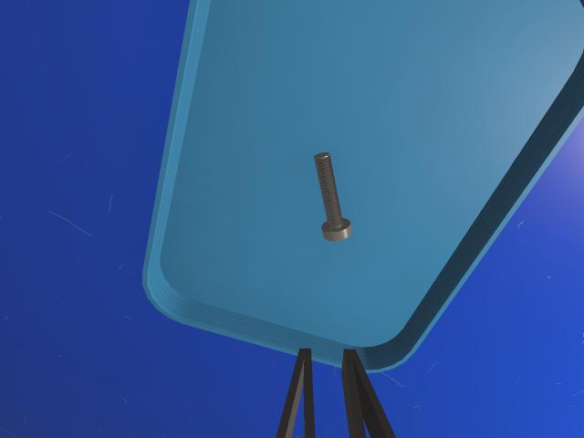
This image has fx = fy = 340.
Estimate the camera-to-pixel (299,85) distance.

194mm

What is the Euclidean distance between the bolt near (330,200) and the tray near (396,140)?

53mm

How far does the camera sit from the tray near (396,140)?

205mm

